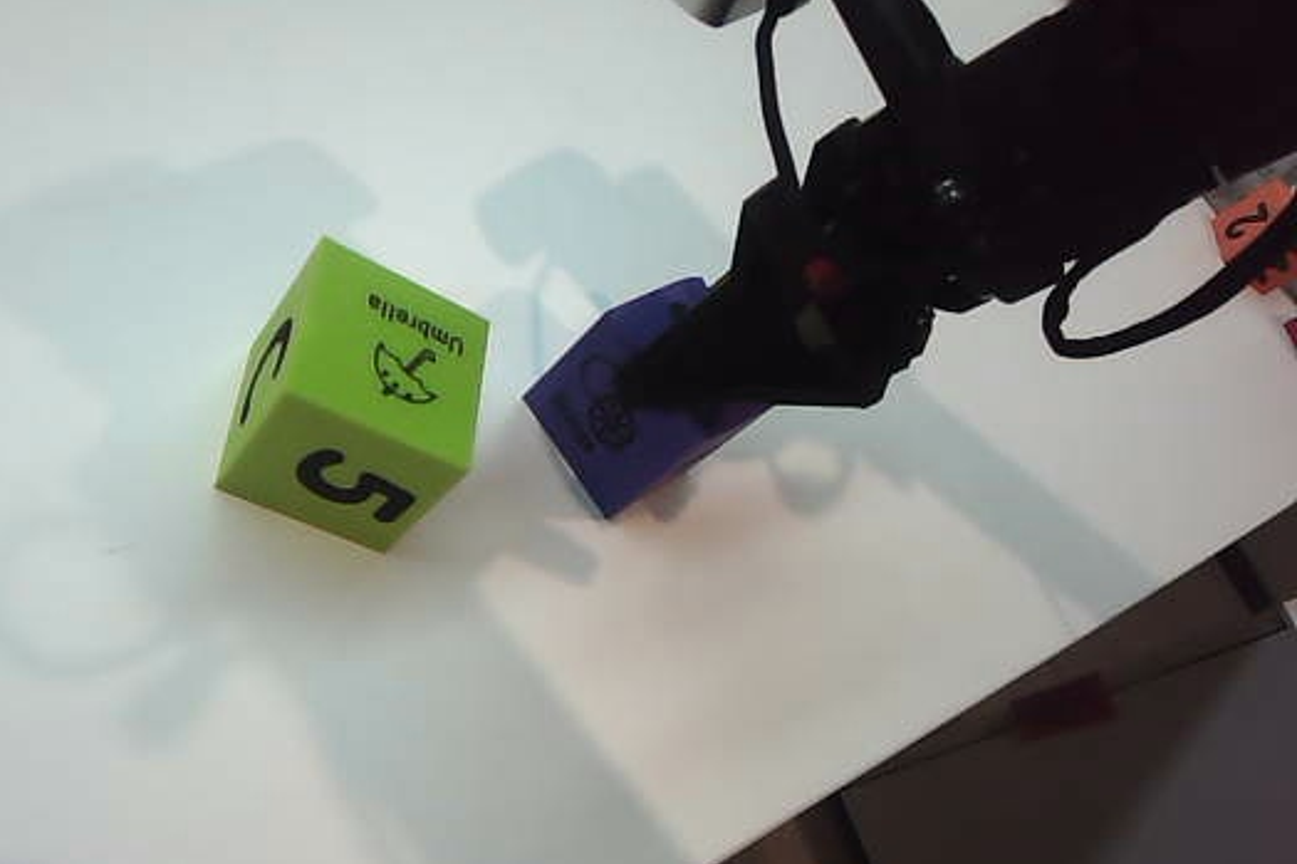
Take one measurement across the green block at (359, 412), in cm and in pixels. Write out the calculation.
Actual size ≈ 6.8 cm
Endpoints: (316, 523), (410, 281)
Size in pixels = sqrt((410 - 316)^2 + (523 - 281)^2) = 260 px
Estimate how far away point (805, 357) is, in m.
0.29
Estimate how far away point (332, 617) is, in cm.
29.7
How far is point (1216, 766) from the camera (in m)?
1.12
